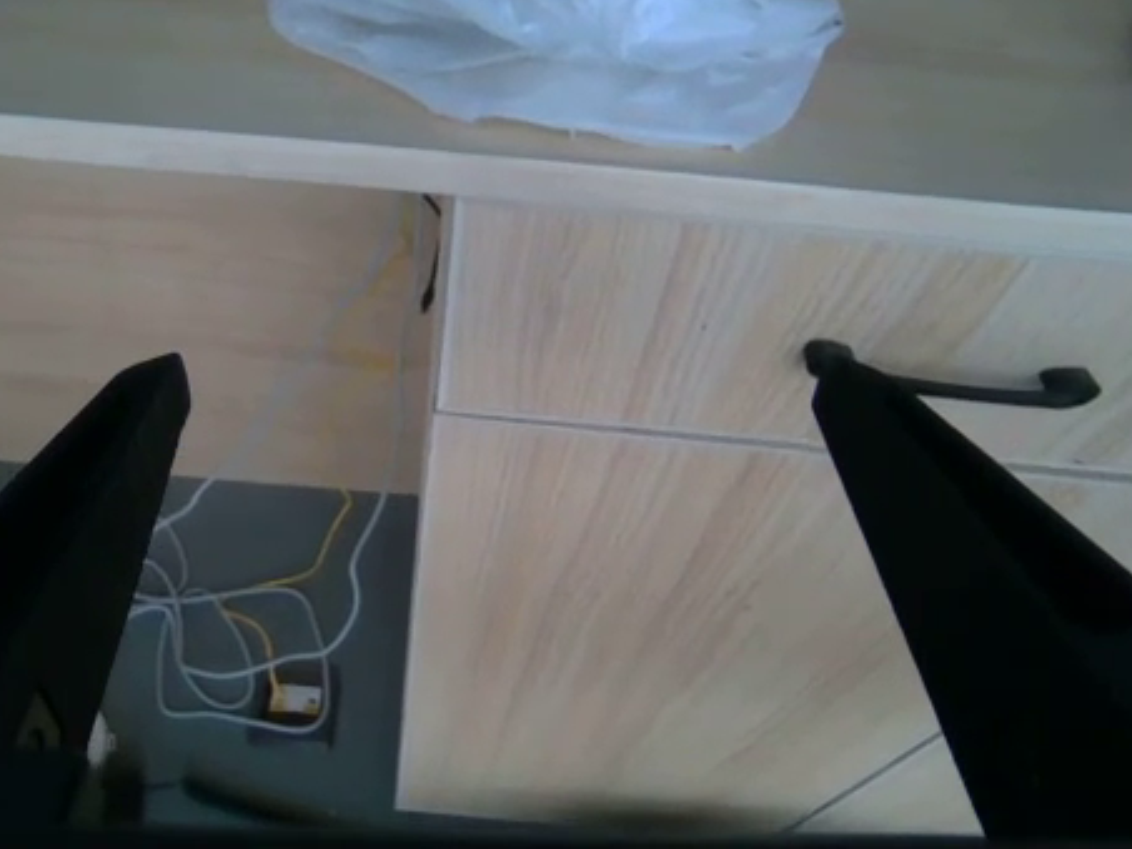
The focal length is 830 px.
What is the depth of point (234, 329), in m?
1.004
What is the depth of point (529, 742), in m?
0.737
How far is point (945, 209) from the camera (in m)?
0.290
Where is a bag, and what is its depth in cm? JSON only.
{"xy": [652, 46], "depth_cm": 25.2}
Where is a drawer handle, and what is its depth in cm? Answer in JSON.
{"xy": [1068, 389], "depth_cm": 34.7}
